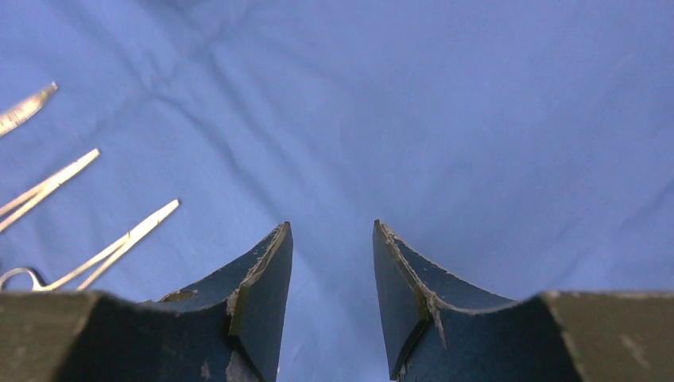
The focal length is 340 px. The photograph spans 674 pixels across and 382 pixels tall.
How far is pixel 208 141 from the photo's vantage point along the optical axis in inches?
10.31

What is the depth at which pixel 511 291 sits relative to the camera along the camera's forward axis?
0.27m

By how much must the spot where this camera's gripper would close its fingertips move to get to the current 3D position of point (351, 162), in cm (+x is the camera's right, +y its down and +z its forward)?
(1.4, -4.0, 11.8)

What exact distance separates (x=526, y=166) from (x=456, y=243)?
8.6cm

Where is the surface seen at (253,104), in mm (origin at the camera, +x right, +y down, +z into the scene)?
(-64, -68, 266)

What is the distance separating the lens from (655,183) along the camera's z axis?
28.2cm

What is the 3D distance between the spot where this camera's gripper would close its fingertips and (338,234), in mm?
115

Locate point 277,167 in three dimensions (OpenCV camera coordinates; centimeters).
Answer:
(-4.4, -1.9, 26.4)

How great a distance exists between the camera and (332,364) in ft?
0.84

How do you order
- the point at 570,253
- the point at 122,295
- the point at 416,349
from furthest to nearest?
1. the point at 570,253
2. the point at 122,295
3. the point at 416,349

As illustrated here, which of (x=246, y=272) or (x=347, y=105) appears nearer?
(x=246, y=272)

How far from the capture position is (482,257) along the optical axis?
269 mm

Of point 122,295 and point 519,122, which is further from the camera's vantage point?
point 519,122

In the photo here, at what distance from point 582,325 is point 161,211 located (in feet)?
0.89

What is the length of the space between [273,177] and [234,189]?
0.099 feet

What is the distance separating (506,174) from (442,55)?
110mm

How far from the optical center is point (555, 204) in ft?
0.90

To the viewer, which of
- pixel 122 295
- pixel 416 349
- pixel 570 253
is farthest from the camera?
pixel 570 253

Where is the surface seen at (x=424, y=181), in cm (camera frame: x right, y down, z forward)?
(7.0, -0.8, 27.0)

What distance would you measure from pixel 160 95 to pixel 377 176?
0.586ft

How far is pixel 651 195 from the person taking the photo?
0.921 feet

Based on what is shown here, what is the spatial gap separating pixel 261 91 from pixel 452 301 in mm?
236

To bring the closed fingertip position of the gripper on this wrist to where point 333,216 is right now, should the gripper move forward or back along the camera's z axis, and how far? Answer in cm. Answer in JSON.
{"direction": "forward", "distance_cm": 11.5}

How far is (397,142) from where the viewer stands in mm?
271

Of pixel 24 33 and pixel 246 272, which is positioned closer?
pixel 246 272

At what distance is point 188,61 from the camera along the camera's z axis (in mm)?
265

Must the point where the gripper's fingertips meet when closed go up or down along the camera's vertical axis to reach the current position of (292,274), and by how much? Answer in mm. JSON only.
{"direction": "down", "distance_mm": 46}
